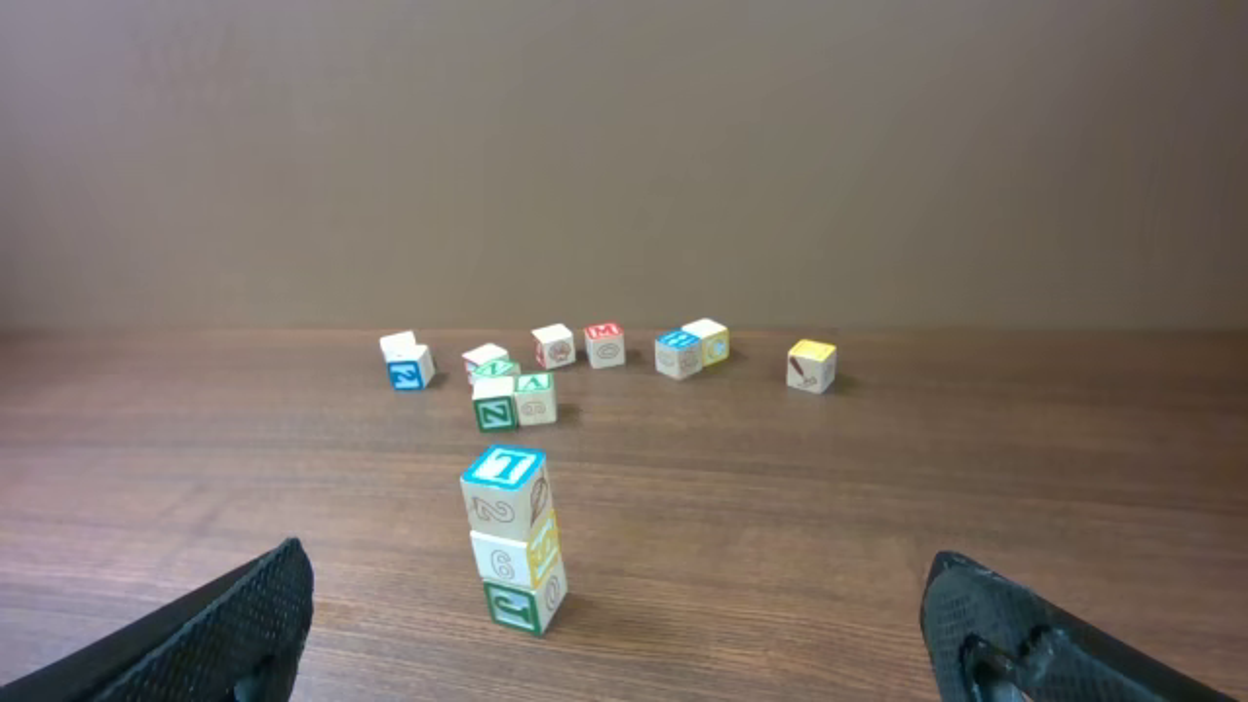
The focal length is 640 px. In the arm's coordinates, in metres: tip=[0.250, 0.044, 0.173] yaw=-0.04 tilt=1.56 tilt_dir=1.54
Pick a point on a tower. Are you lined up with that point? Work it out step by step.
Tower: pixel (511, 543)
Where the gripper would land if lowered straight down: below the picture
Error right in the picture ≈ -0.060 m
Error up in the picture ≈ 0.152 m
Picture right, in the arm's axes = (cos(yaw), sin(yaw)) = (cos(-0.04), sin(-0.04)) = (0.999, -0.040)
Picture up, in the arm's axes = (-sin(yaw), cos(yaw)) = (0.040, 0.999)
Move = error right · picture right + error up · picture up = -0.060 · (0.999, -0.040) + 0.152 · (0.040, 0.999) = (-0.054, 0.154) m
Target = tip + move = (0.250, 0.044) + (-0.054, 0.154) = (0.196, 0.198) m
Distance to move = √((-0.054)² + 0.154²) = 0.163 m
Lined up (within 0.02 m)? 0.163 ≥ 0.02, so no
